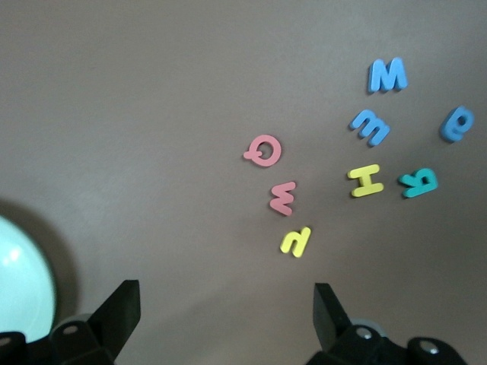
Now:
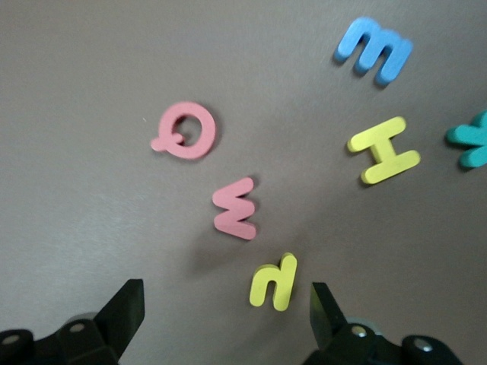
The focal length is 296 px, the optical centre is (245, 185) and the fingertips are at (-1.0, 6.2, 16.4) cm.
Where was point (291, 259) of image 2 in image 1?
[307, 230]
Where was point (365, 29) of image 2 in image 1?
[368, 115]
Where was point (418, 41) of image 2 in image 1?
[393, 127]
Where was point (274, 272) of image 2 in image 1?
[297, 235]
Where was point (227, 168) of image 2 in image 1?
[282, 174]
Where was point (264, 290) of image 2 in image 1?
[290, 244]
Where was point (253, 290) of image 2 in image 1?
[283, 243]
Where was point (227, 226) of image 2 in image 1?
[276, 206]
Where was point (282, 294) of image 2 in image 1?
[299, 248]
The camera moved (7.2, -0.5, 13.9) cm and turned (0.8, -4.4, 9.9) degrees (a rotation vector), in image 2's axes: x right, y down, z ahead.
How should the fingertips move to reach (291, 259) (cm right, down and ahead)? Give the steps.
Match in image 1: (307, 230)
Lens distortion: small
With the camera's turn undone = (307, 230) rotated by (-0.8, 4.4, -9.9) degrees = (339, 222)
Parallax in x = 339 - 291 = 48 px
Pixels from centre = 339 - 245 = 94 px
Depth = (focal length · move right - pixels from centre · move ahead) / parallax = (296 · 7.2 - 94 · 13.9) / 48 = (2131.2 - 1306.6) / 48 = 824.6 / 48 = 17.2 cm
Right of the camera = (x - centre x) · depth / focal length = (291 - 245) · 17.2 / 296 = 2.7 cm
Down from the camera = (y - centre y) · depth / focal length = (259 - 185) · 17.2 / 296 = 4.3 cm
From the fingertips = (right, down, depth) - fingertips = (2.7, 4.3, 17.2) - (-1.0, 6.2, 16.4) = (3.7, -1.9, 0.8) cm
Would the fingertips close on that exact spot? maybe
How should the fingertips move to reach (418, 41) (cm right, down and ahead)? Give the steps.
Match in image 1: (393, 127)
Lens distortion: small
With the camera's turn undone = (393, 127) rotated by (-0.8, 4.4, -9.9) degrees = (409, 101)
Parallax in y = 101 - 41 = 60 px
Pixels from centre = 101 - 185 = -84 px
Depth = (focal length · move down - pixels from centre · move ahead) / parallax = (296 · (-0.5) - (-84) · 13.9) / 60 = (-148 - (-1167.6)) / 60 = 1019.6 / 60 = 17.0 cm
Right of the camera = (x - centre x) · depth / focal length = (418 - 245) · 17.0 / 296 = 9.9 cm
Down from the camera = (y - centre y) · depth / focal length = (41 - 185) · 17.0 / 296 = -8.3 cm
From the fingertips = (right, down, depth) - fingertips = (9.9, -8.3, 17.0) - (-1.0, 6.2, 16.4) = (10.9, -14.5, 0.6) cm
Would the fingertips close on that exact spot? no
